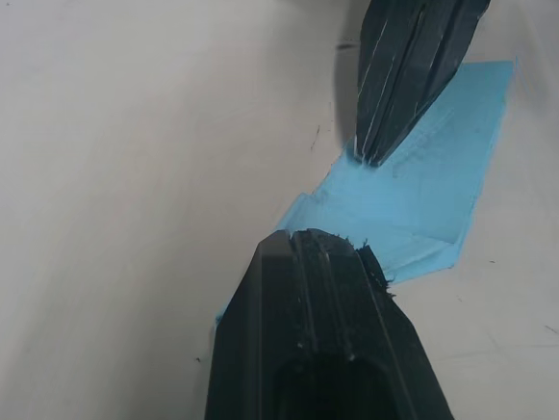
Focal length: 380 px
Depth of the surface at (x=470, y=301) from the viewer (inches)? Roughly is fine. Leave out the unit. 4
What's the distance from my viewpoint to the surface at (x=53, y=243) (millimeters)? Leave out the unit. 116
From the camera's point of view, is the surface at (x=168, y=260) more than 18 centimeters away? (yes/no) No.
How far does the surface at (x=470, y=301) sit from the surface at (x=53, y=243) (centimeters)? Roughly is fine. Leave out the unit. 12
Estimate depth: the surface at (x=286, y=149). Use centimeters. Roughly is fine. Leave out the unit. 13
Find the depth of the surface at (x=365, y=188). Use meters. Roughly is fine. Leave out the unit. 0.12
